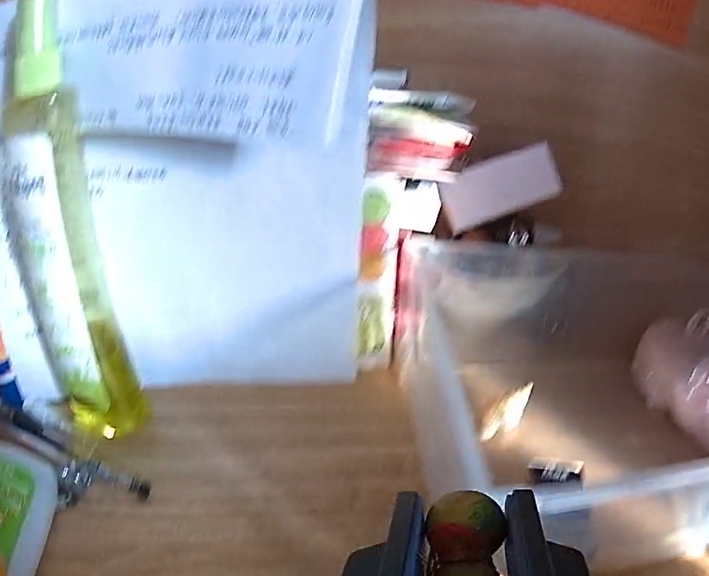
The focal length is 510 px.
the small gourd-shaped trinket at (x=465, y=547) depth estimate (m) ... 0.096
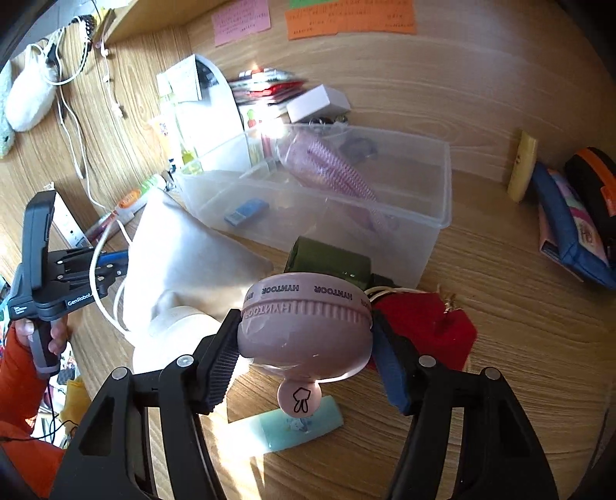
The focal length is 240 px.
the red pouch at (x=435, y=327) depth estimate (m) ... 0.121
